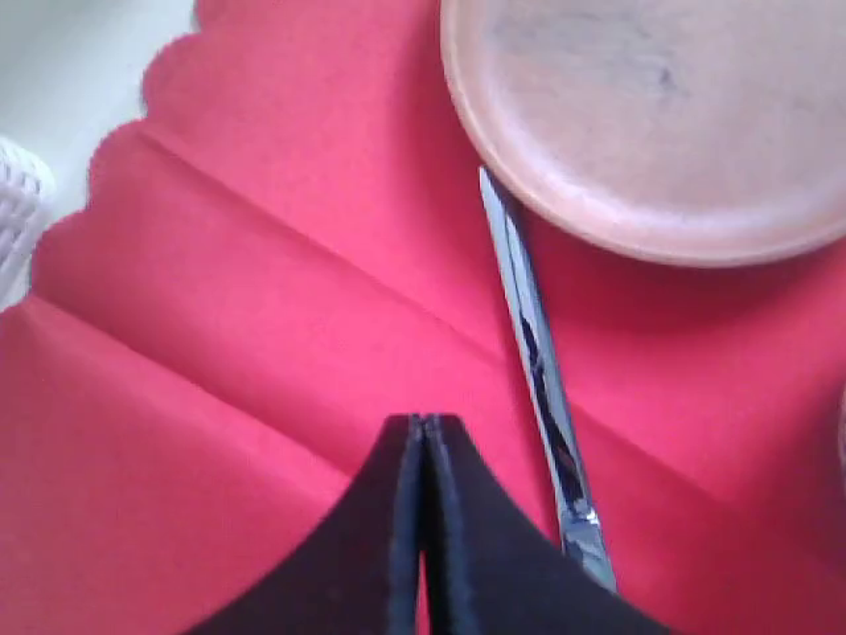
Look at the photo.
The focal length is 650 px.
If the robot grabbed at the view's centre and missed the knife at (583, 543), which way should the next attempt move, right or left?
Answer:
right
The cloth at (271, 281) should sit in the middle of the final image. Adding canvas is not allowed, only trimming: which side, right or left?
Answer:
right
